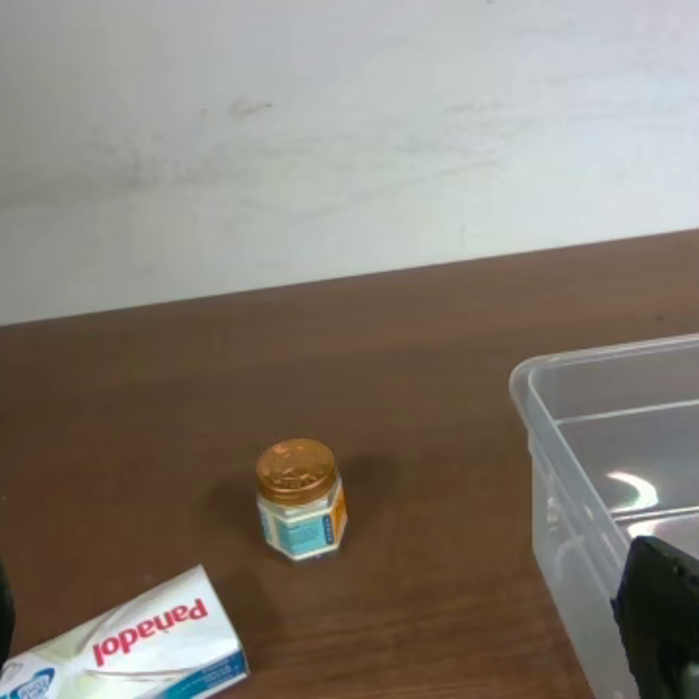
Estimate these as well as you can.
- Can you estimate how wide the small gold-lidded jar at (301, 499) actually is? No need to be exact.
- 4 cm.
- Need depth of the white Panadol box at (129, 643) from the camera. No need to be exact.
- 26 cm.
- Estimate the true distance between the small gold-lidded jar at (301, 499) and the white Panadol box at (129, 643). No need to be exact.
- 10 cm.
